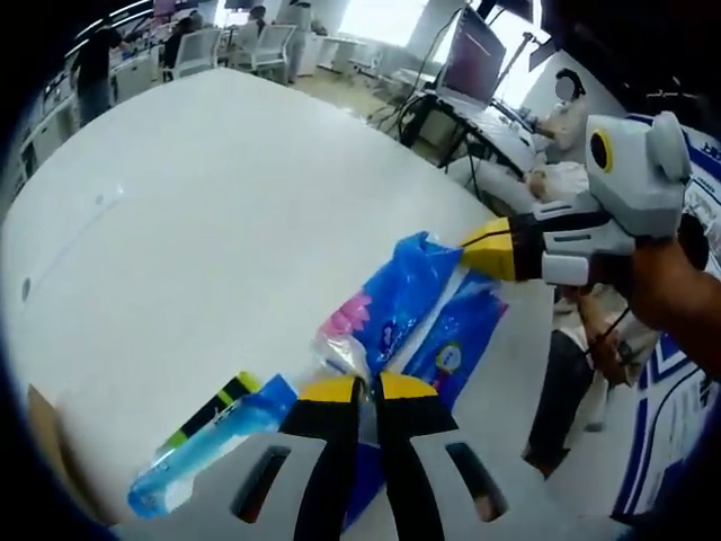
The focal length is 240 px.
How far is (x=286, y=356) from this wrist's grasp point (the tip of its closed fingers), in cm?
7.3

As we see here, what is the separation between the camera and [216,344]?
0.483ft

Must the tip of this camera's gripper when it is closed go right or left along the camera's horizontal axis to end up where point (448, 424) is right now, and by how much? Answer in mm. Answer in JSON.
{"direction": "right", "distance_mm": 30}

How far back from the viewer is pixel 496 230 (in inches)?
5.95

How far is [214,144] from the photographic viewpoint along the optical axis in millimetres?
261

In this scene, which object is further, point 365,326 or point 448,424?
point 365,326

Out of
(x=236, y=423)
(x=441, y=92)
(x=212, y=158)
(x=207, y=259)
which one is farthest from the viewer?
(x=441, y=92)

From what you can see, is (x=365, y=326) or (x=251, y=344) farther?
(x=251, y=344)

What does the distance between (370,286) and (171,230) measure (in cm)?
21.2

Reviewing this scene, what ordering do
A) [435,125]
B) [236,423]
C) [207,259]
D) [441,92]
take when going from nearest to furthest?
[236,423] < [207,259] < [441,92] < [435,125]

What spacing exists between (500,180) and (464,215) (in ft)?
3.21

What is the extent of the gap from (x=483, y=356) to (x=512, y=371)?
5.0 centimetres

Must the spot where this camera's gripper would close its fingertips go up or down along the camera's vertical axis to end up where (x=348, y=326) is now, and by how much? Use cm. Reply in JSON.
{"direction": "up", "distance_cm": 2.2}

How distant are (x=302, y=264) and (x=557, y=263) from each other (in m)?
0.20

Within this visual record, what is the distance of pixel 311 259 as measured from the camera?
216mm

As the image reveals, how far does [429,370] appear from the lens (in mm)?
114

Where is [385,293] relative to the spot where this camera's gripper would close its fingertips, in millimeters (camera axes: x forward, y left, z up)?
(6, -12, 37)

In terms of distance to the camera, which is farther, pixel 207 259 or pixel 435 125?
pixel 435 125

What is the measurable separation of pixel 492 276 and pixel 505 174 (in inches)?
50.37

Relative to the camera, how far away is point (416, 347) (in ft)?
0.40

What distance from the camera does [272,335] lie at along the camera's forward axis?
0.550 feet

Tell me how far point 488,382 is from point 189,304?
289 mm

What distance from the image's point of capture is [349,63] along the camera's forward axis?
2.97 m

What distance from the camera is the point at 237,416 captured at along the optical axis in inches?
4.08

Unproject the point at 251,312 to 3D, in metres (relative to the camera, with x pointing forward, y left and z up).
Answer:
(0.171, 0.094, -0.035)

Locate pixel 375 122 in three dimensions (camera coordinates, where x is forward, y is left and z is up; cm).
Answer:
(221.0, -6.7, 156.6)

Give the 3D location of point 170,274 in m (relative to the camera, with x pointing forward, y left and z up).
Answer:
(0.158, 0.178, -0.005)
